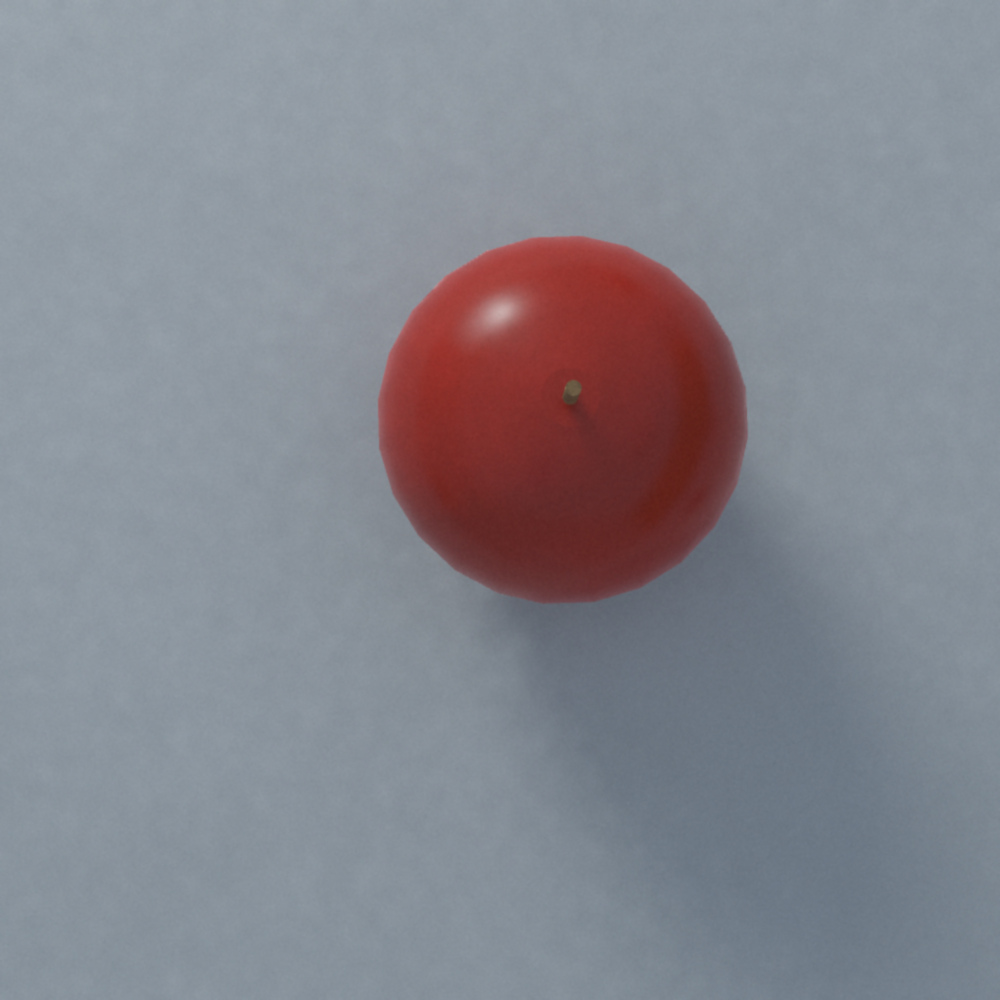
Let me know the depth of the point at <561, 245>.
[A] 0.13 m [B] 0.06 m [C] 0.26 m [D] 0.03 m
[C]
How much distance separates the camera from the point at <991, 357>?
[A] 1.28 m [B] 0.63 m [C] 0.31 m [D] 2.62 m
[C]
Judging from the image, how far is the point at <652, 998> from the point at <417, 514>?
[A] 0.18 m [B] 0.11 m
[B]
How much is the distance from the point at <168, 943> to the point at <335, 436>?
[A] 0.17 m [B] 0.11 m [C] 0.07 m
[B]
